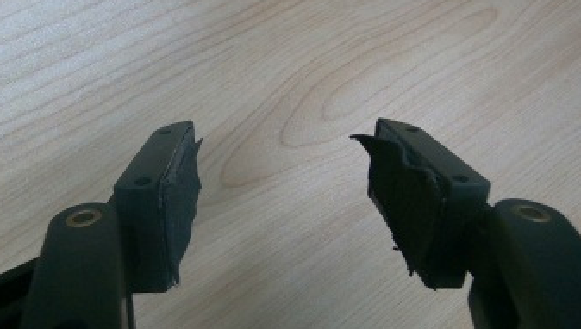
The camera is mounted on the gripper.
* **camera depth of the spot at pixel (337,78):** 16.9 centimeters
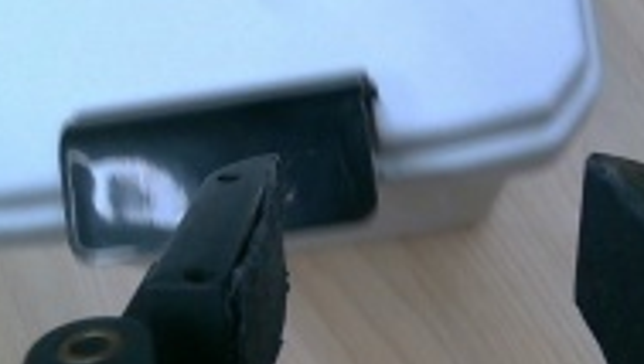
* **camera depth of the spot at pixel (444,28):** 19.6 centimeters
